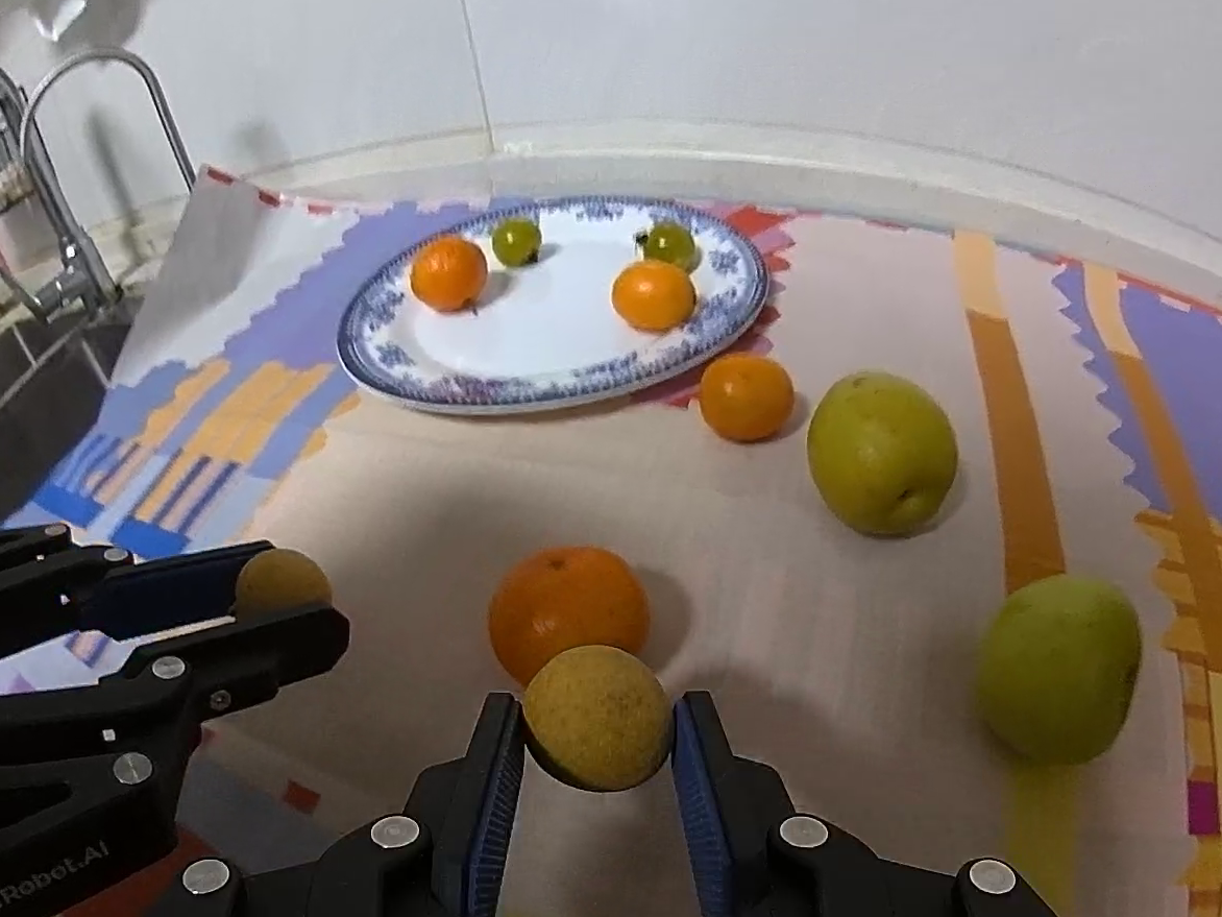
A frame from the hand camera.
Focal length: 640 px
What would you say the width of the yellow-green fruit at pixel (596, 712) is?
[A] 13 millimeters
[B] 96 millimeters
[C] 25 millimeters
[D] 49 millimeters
[C]
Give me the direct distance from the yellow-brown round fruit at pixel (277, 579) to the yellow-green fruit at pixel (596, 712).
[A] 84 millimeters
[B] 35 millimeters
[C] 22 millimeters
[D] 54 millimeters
[A]
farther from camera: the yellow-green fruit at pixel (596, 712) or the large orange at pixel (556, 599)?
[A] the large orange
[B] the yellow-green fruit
[A]
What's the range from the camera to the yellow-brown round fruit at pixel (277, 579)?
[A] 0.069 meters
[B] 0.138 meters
[B]
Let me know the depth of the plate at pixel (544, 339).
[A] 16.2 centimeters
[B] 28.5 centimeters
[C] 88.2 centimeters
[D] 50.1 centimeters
[B]
